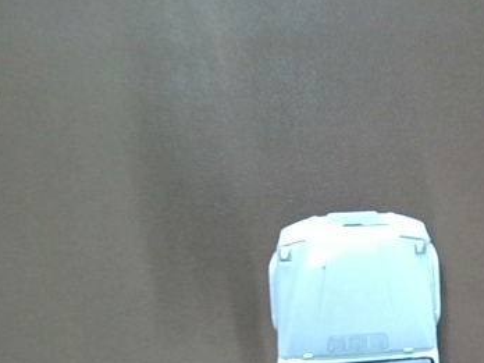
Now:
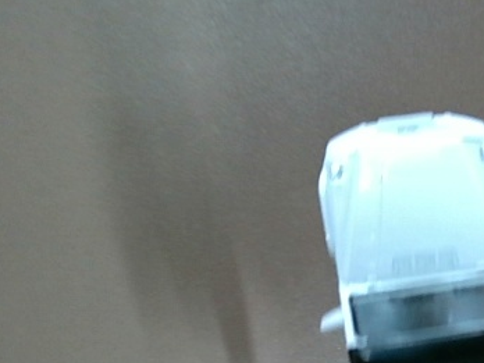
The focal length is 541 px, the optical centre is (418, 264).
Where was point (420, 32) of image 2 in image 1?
out of view
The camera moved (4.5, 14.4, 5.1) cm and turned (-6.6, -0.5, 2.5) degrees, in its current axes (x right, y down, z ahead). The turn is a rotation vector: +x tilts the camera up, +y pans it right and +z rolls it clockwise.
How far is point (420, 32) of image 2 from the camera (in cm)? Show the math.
Same point in image 1: out of view, so can't triangulate
Depth by eye ≈ 16.0 cm
